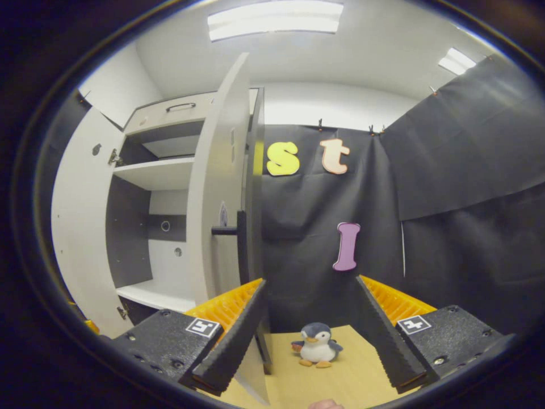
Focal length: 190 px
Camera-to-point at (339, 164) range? 0.968 m
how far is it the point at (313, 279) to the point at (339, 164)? 0.741 m
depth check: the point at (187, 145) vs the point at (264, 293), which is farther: the point at (187, 145)
